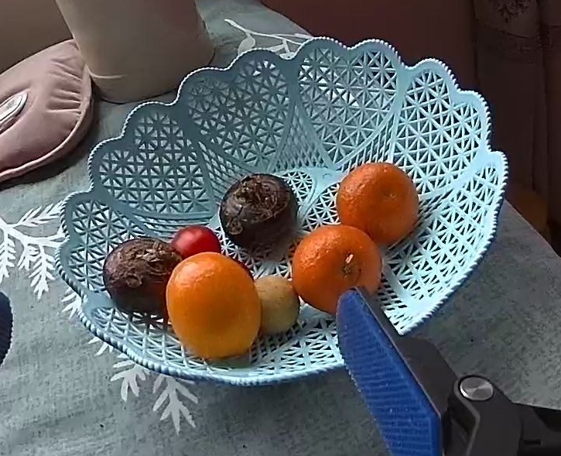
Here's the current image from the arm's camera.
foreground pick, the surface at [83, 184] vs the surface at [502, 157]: The surface at [502, 157]
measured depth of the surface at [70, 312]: 25.1cm
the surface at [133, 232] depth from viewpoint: 25.6cm
